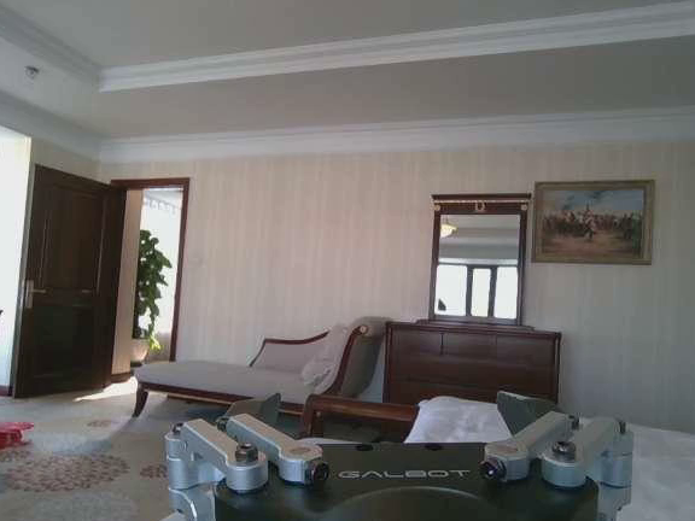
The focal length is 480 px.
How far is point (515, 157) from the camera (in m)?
3.610
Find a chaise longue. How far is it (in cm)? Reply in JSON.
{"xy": [333, 362], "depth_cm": 324.3}
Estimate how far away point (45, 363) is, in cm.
413.3
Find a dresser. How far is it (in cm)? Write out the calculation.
Position in the image: (460, 359)
Endpoints: (386, 362), (559, 362)
Size in the image = 559 - 386 = 173 px
Physical size ≈ 112.4 cm
Depth = focal length × physical size / size in the image = 480 × 112.4 / 173 = 311.9 cm
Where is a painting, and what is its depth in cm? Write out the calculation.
Position in the image: (585, 221)
Endpoints: (535, 222), (650, 222)
Size in the image = 650 - 535 = 115 px
Physical size ≈ 77.6 cm
Depth = focal length × physical size / size in the image = 480 × 77.6 / 115 = 323.9 cm
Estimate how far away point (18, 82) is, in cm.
351.4
